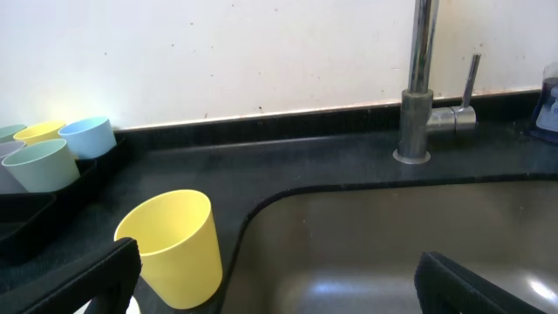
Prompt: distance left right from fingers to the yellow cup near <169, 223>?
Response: left by 105 millimetres

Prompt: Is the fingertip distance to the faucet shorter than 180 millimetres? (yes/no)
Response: no

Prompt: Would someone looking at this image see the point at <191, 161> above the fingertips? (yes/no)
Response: yes

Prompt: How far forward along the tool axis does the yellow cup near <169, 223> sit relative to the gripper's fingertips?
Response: 136 millimetres

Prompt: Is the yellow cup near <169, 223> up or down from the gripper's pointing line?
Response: down

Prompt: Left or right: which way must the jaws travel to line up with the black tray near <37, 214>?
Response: left

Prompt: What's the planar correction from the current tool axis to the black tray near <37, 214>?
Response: left by 294 millimetres / down by 144 millimetres

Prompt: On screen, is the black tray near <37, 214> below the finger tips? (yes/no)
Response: no

